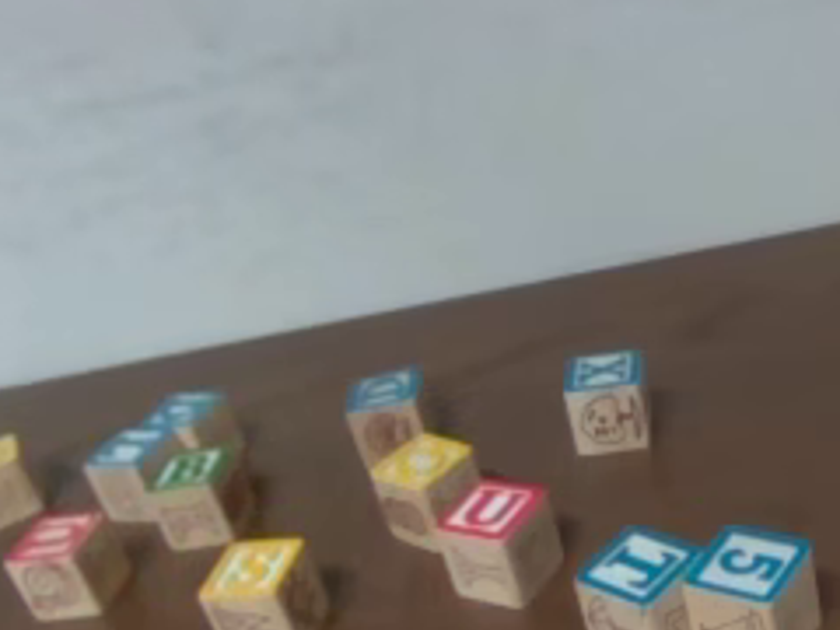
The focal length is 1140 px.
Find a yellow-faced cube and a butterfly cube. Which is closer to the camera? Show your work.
Yellow-faced cube: at (260, 589), depth ≈ 37.9 cm
Butterfly cube: at (635, 575), depth ≈ 34.3 cm
Depths: 34.3 < 37.9
Closer to the camera: butterfly cube
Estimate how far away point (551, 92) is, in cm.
57.4
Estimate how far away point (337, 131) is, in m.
0.585
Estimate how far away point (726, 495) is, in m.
0.418
